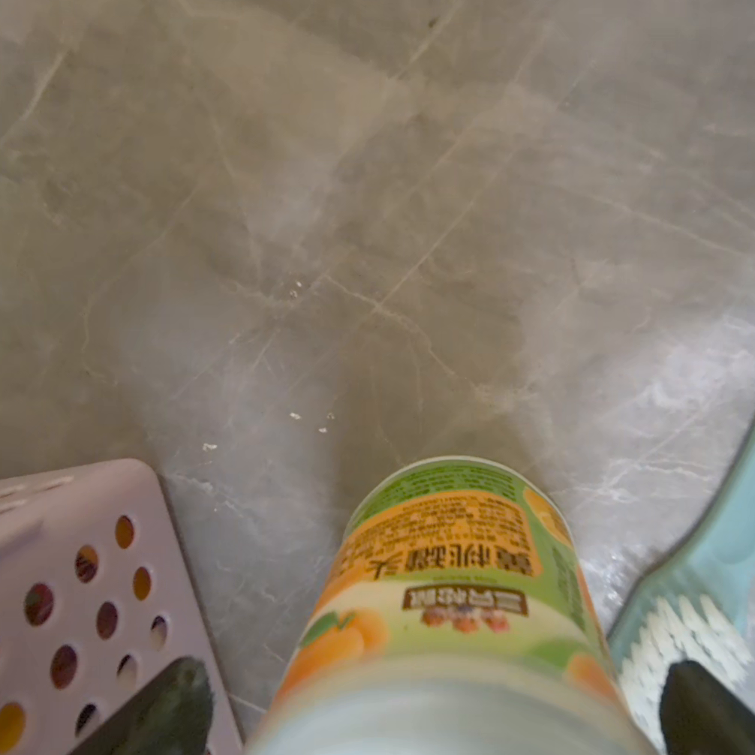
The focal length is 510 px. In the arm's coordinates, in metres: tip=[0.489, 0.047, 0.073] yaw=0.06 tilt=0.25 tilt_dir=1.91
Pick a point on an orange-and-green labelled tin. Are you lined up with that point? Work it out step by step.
Orange-and-green labelled tin: at (438, 569)
Where the gripper would land: (427, 685)
Error right in the image ≈ 0.001 m
Error up in the image ≈ 0.019 m
Image right, in the arm's axes = (cos(yaw), sin(yaw)) = (cos(0.06), sin(0.06)) = (0.998, 0.060)
Image up, in the arm's axes = (-sin(yaw), cos(yaw)) = (-0.060, 0.998)
Move = error right · image right + error up · image up = 0.001 · (0.998, 0.060) + 0.019 · (-0.060, 0.998) = (0.000, 0.019) m
Goal = tip + move = (0.489, 0.047) + (0.000, 0.019) = (0.489, 0.066) m
Length of the move = √(0.000² + 0.019²) = 0.019 m
Lined up (within 0.02 m)? 0.019 < 0.02, so yes
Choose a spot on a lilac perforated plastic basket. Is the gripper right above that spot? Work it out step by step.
Lilac perforated plastic basket: at (64, 538)
Where the gripper would land: (427, 685)
Error right in the image ≈ -0.087 m
Error up in the image ≈ 0.013 m
Image right, in the arm's axes = (cos(yaw), sin(yaw)) = (cos(0.06), sin(0.06)) = (0.998, 0.060)
Image up, in the arm's axes = (-sin(yaw), cos(yaw)) = (-0.060, 0.998)
Move = error right · image right + error up · image up = -0.087 · (0.998, 0.060) + 0.013 · (-0.060, 0.998) = (-0.088, 0.008) m
Goal = tip + move = (0.489, 0.047) + (-0.088, 0.008) = (0.401, 0.055) m
Length of the move = √((-0.088)² + 0.008²) = 0.088 m
Lined up (within 0.02 m)? 0.088 ≥ 0.02, so no
